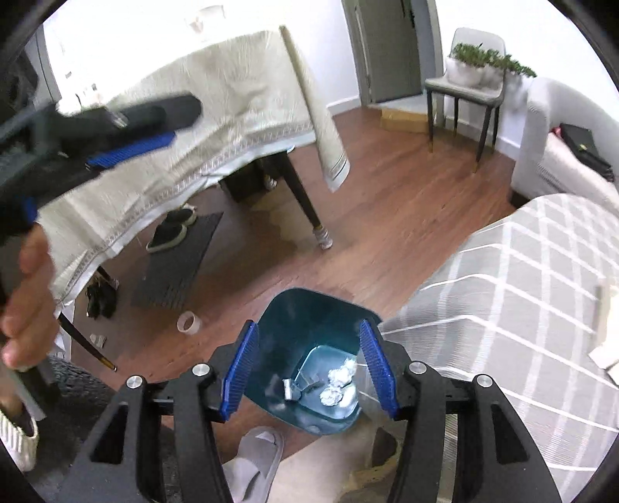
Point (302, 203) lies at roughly 73.2 cm from the camera.
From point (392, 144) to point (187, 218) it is 127.2 cm.
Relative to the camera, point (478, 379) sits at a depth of 6.3 cm.
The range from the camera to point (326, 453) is 45.4 cm.
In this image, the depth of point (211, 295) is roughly 85.2 cm.
